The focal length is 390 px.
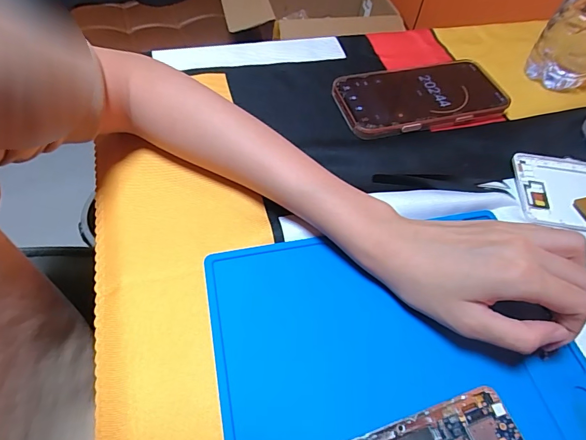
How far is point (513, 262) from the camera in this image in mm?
212

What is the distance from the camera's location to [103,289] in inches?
10.30

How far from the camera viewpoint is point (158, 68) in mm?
309

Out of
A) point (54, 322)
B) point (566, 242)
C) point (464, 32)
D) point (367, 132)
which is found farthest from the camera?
point (464, 32)

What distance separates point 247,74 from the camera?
1.343ft

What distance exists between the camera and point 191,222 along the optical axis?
0.291 m

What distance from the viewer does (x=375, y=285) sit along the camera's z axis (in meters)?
0.266

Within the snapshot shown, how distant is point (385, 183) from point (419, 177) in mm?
29

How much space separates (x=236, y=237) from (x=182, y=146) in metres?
0.081

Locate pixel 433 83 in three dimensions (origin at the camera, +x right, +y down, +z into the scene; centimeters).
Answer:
(14.1, -13.7, 38.8)

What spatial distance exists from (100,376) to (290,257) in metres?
0.140

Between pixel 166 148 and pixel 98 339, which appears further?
pixel 166 148

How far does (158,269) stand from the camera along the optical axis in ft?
0.875

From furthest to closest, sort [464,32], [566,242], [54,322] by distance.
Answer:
[464,32], [54,322], [566,242]

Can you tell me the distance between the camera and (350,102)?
0.371 meters

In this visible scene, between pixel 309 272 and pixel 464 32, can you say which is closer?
pixel 309 272

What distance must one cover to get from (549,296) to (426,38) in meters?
0.360

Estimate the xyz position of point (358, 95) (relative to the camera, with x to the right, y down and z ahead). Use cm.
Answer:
(6.3, -12.0, 37.4)

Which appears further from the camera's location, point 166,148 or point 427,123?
point 427,123

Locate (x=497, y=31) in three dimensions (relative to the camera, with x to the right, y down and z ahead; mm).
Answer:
(254, -235, 482)

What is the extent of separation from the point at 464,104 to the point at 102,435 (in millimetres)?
385

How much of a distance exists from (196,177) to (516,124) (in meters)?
0.313

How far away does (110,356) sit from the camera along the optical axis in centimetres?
23.8
